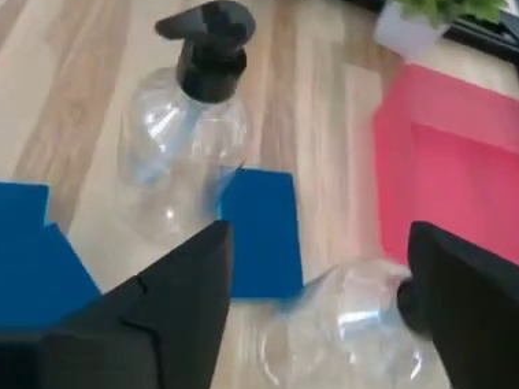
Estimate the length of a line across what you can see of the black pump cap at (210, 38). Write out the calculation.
True size ≈ 4.2 cm
Opposite edges: (197, 7), (234, 91)
Size in pixels = √((234 − 197)² + (91 − 7)²) = 92 px
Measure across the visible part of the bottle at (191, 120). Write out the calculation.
True size ≈ 6.9 cm
Opposite edges: (123, 116), (246, 124)
Size in pixels = √((246 − 123)² + (124 − 116)²) = 123 px
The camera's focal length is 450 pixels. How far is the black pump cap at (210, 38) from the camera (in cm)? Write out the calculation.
Distance from the camera = focal length × true size ÷ size in pixels = 450 × 4.2 ÷ 92 = 20.5 cm
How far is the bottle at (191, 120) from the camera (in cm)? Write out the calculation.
Distance from the camera = focal length × true size ÷ size in pixels = 450 × 6.9 ÷ 123 = 25.2 cm
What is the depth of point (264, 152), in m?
0.406
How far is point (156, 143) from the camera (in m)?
0.237
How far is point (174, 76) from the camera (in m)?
0.231
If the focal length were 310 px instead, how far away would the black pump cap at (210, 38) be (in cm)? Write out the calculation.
Distance from the camera = focal length × true size ÷ size in pixels = 310 × 4.2 ÷ 92 = 14.2 cm
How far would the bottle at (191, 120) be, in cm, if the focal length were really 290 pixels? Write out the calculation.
Distance from the camera = focal length × true size ÷ size in pixels = 290 × 6.9 ÷ 123 = 16.3 cm
